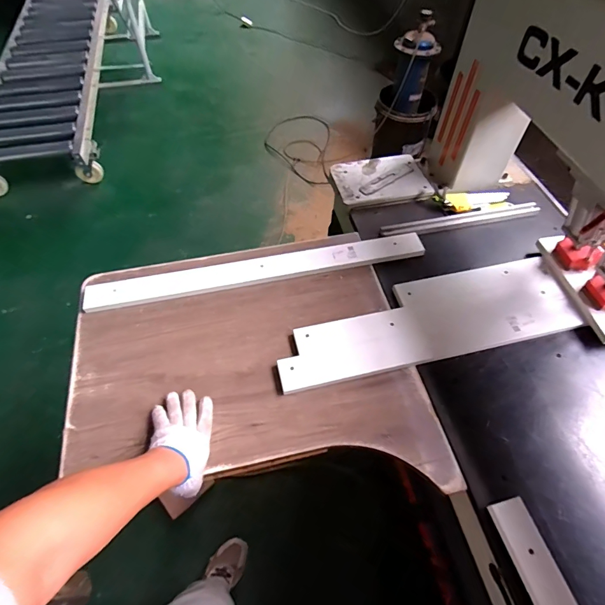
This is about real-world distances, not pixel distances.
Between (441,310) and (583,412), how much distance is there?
0.32m

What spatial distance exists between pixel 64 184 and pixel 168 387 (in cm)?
213.5

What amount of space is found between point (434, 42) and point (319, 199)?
100.5cm

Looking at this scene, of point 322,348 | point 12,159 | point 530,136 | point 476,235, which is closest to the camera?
point 322,348

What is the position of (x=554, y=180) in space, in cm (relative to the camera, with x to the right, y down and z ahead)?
(69.3, -33.5, 106.4)

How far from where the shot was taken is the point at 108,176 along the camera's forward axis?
2.28 m

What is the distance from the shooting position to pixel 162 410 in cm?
68.3

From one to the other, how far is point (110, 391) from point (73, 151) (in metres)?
1.88

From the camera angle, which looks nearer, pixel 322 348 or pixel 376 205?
pixel 322 348

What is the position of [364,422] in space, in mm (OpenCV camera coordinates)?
(110, 214, 688)

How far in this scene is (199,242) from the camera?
2131 millimetres

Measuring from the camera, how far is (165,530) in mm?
1339

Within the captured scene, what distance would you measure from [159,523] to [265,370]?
973 millimetres

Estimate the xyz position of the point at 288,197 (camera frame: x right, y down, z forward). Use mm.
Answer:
(-83, -603, 2228)

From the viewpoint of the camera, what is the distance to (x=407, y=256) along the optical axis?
2.987ft

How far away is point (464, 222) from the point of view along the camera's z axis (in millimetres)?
993

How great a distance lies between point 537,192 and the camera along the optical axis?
3.527 feet

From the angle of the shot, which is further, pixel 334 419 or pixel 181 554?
pixel 181 554

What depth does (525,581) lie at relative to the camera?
1.809 feet

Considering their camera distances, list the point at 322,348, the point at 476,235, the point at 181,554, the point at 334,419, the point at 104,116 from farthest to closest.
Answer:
the point at 104,116
the point at 181,554
the point at 476,235
the point at 322,348
the point at 334,419

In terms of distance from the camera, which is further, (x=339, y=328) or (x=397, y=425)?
(x=339, y=328)

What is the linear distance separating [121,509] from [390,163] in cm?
103.6

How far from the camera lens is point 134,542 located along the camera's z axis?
1.31 meters
